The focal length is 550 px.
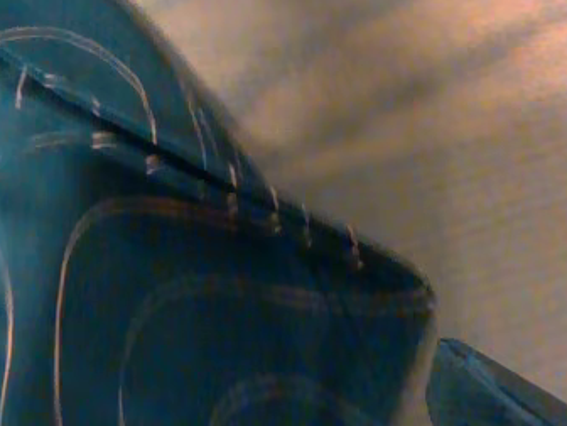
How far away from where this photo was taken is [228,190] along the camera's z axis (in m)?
0.129

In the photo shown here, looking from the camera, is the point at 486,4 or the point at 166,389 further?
the point at 486,4

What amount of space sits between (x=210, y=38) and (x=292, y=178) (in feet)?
0.138

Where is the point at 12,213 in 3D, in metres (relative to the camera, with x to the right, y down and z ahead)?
(-0.065, 0.000, 0.124)

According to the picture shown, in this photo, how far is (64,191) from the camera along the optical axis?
0.409 feet

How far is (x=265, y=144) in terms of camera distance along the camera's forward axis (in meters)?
0.135

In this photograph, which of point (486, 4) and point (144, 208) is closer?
point (144, 208)

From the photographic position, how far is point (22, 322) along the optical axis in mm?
120

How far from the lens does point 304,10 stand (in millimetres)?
142

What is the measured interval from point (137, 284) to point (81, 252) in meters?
0.015

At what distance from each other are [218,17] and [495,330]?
10.0 cm

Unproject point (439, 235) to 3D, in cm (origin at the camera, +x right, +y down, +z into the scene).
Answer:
(3.6, 0.5, 13.6)

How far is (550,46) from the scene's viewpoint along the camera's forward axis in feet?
0.481

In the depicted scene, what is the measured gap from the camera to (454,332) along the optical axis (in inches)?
5.21

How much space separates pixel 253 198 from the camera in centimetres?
13.0

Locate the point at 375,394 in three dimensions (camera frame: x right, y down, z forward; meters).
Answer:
(0.019, 0.039, 0.126)

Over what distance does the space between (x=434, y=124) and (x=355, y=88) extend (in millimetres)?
21

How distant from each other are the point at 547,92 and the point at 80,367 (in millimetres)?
130

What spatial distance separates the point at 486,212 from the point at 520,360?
1.33 inches

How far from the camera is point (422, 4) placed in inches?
5.73
